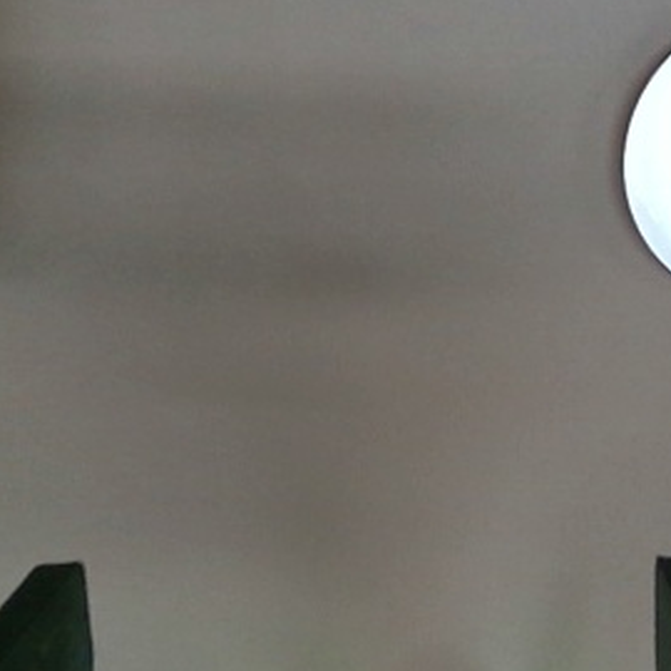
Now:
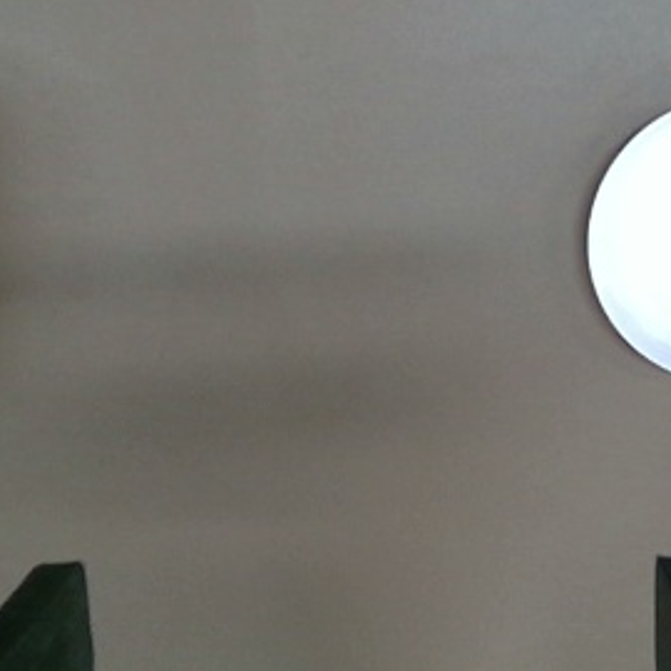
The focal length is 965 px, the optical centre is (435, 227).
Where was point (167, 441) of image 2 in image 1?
[174, 316]
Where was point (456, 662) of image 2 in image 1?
[450, 550]
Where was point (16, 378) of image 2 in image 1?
[21, 242]
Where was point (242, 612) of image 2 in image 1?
[242, 487]
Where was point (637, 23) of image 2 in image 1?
out of view
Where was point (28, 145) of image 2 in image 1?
out of view
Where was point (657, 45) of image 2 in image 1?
out of view
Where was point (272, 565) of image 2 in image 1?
[274, 445]
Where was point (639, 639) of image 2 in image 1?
[634, 544]
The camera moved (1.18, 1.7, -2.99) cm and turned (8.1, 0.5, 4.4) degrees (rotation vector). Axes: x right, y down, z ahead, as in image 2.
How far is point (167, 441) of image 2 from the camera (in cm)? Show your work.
Same point in image 1: (174, 316)
Lens distortion: small
Without the rotation = (174, 316) rotated by (-8.1, -0.5, -4.4) degrees = (171, 478)
Shift in y = 478 - 441 = 37 px
Pixels from centre = 478 - 227 = 251 px
Depth = (focal length · move down - pixels from centre · move ahead) / shift = (965 · 1.7 - 251 · (-2.99)) / 37 = (1640.5 - (-750.49)) / 37 = 2390.99 / 37 = 64.6 cm
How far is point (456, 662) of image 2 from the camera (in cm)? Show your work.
Same point in image 1: (450, 550)
Lens distortion: small
Without the rotation = (450, 550) rotated by (-8.1, -0.5, -4.4) degrees = (474, 708)
Shift in y = 708 - 662 = 46 px
Pixels from centre = 708 - 227 = 481 px
Depth = (focal length · move down - pixels from centre · move ahead) / shift = (965 · 1.7 - 481 · (-2.99)) / 46 = (1640.5 - (-1438.19)) / 46 = 3078.69 / 46 = 66.9 cm
